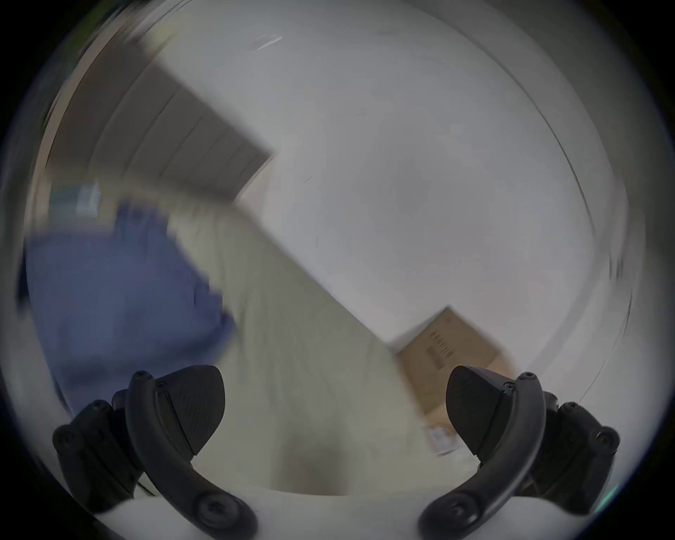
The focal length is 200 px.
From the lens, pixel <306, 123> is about 105cm away.
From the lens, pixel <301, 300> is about 82cm away.
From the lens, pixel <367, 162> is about 108cm away.
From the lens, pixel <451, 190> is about 108cm away.
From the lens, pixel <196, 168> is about 63cm away.
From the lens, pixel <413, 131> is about 102cm away.
